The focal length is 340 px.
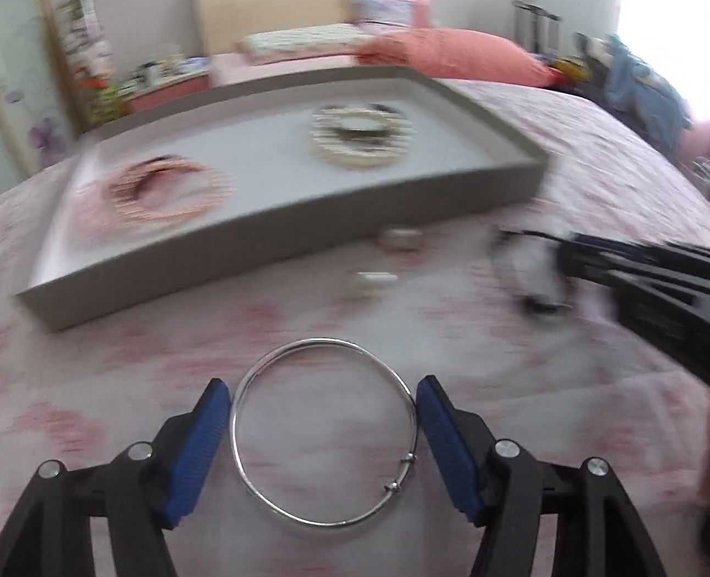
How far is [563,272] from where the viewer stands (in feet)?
0.513

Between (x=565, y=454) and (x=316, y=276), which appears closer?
(x=565, y=454)

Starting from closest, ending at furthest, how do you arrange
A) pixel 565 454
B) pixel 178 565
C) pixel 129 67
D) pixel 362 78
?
pixel 178 565
pixel 565 454
pixel 362 78
pixel 129 67

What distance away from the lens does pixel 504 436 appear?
0.112 metres

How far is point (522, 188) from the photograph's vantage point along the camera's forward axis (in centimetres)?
18.8

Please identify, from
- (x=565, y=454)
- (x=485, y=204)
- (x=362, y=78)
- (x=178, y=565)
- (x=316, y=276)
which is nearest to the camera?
(x=178, y=565)

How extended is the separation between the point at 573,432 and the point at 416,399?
0.242 feet

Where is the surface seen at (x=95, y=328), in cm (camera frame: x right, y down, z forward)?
(-12.9, 1.9, 13.1)

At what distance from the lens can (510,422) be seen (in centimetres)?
11.6

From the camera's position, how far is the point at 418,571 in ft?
0.267

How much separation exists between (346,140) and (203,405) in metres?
0.210

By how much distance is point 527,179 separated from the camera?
0.183 meters

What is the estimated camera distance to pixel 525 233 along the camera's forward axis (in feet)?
0.602

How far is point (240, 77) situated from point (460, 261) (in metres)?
1.524

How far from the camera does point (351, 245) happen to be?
0.170 m

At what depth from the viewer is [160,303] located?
0.469ft

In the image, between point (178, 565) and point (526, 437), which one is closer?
point (178, 565)

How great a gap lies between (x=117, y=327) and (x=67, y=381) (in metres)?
0.039

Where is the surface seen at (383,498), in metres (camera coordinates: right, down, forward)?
(0.011, 0.070, 0.098)

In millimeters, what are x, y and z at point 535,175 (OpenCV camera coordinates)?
(114, -71, 183)

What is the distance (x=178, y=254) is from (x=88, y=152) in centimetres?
20.3

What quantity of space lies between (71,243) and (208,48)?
199.1 centimetres

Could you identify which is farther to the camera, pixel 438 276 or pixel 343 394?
pixel 438 276
